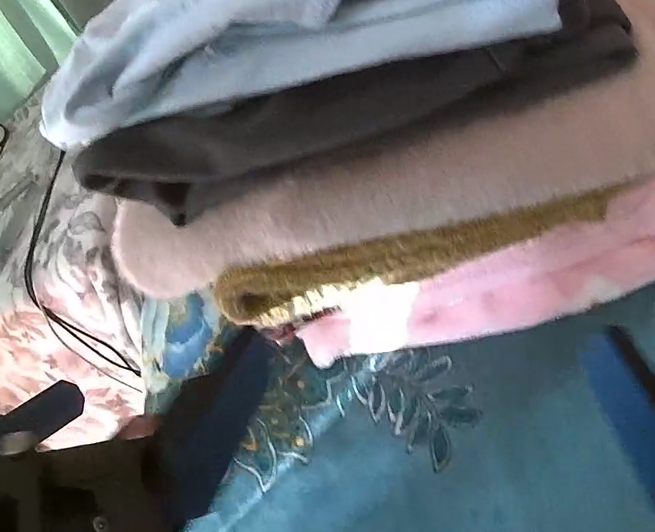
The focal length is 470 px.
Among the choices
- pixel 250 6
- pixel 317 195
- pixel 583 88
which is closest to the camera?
pixel 250 6

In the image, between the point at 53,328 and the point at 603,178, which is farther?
the point at 53,328

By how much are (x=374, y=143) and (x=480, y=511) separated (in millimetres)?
224

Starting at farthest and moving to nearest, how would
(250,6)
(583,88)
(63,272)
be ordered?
(63,272), (583,88), (250,6)

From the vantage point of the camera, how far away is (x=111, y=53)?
16.0 centimetres

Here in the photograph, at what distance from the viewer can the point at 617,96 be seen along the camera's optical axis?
0.163 metres

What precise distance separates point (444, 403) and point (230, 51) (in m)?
0.243

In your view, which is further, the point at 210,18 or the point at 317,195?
the point at 317,195

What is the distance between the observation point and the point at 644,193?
230 mm

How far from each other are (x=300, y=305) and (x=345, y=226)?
0.063 metres

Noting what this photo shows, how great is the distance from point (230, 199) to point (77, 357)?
1.451ft

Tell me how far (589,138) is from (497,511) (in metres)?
0.221

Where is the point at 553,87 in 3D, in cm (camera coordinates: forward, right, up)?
(17.1, 9.4, 7.5)

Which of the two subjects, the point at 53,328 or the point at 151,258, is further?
the point at 53,328

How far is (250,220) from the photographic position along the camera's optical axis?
0.230 metres

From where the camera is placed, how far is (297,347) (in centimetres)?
36.4

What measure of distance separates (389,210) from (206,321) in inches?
10.24

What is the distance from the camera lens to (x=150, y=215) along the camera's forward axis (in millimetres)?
262

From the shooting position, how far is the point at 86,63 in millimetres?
178

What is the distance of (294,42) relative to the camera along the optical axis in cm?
15.7

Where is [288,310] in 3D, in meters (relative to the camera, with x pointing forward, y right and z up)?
(0.261, -0.022, -0.025)

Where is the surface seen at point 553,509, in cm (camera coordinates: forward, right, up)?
(22.9, 12.4, -15.2)

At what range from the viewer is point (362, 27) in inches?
5.80
